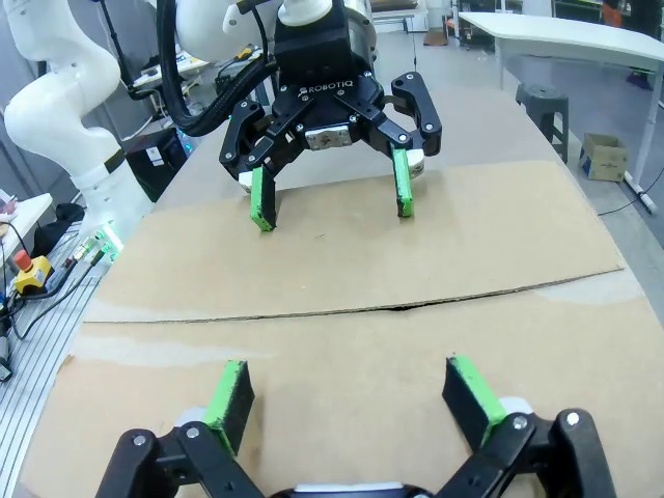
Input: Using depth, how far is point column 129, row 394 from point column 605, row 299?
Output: about 24.7 centimetres
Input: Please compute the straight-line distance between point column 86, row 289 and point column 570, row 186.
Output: about 76.6 centimetres
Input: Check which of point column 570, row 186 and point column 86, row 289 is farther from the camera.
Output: point column 86, row 289
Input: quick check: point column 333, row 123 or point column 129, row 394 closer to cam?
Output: point column 129, row 394
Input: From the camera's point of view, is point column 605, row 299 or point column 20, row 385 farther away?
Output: point column 20, row 385
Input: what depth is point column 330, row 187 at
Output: about 26.9 centimetres
